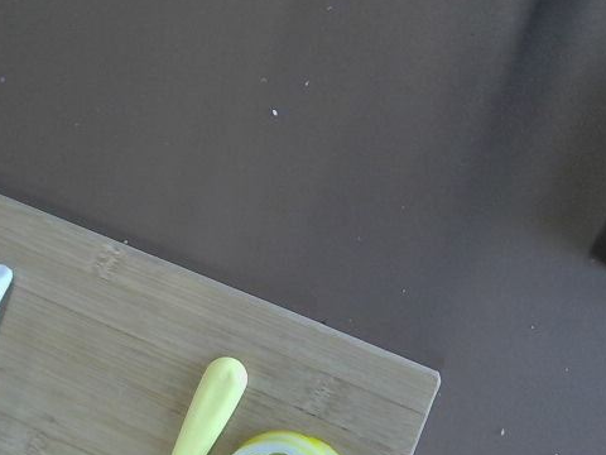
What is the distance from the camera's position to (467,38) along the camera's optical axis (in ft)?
1.008

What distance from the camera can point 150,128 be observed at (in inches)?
13.24

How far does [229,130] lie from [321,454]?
177mm

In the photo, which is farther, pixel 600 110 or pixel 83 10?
pixel 83 10

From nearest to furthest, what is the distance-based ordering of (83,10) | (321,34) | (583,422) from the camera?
1. (583,422)
2. (321,34)
3. (83,10)

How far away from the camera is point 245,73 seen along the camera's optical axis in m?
0.328

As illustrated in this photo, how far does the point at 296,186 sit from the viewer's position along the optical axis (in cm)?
31.8

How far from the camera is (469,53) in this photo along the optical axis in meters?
0.306

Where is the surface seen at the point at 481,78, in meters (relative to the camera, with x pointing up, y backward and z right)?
(0.077, -0.304, 0.093)

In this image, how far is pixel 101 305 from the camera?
0.315 meters

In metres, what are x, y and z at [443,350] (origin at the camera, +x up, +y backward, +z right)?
(-0.064, -0.297, 0.073)

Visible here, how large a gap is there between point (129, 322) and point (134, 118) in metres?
0.115

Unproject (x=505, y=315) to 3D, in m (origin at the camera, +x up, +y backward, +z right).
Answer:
(-0.045, -0.292, 0.104)

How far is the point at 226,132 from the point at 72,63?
0.102 m

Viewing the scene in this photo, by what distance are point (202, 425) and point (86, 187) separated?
15.0 centimetres

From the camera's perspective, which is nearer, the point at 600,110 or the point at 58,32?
the point at 600,110

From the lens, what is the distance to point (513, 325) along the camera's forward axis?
11.47 inches

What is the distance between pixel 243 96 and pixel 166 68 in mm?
48

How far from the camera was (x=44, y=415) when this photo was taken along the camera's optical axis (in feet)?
1.036

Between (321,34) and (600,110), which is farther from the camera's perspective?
(321,34)

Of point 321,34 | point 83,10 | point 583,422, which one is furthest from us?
point 83,10

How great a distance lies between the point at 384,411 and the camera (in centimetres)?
28.4

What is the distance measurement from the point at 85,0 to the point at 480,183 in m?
0.248
